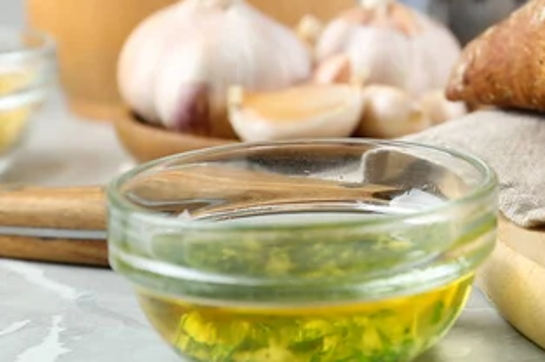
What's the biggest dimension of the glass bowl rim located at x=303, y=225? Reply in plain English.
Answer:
close to 9.0 centimeters
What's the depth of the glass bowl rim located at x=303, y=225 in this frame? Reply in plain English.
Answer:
It's roughly 47.7 centimeters from the lens.
